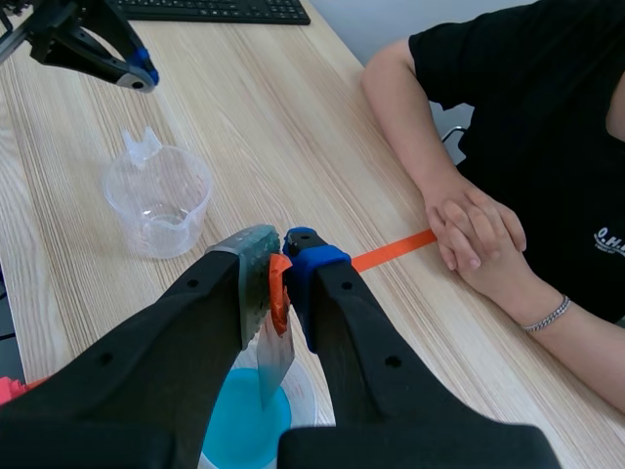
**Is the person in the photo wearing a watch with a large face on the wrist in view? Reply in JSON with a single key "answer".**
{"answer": "no"}

**Could you estimate how far the surface at x=550, y=375 is from the camera? (Unit: centimetres)**
46 cm

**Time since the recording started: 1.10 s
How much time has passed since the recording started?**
1.10 s

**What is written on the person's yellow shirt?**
The shirt is black, with small white lettering.

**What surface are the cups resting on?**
A light wood-grain tabletop

**Tell me how far into the scene the surface at x=437, y=160 sits, measured from the camera. (Unit: centimetres)**
55 cm

**Give me the difference in range between the surface at x=440, y=202 and the blue liquid located at x=235, y=423, the first being farther. (Unit: centimetres)**
18 cm

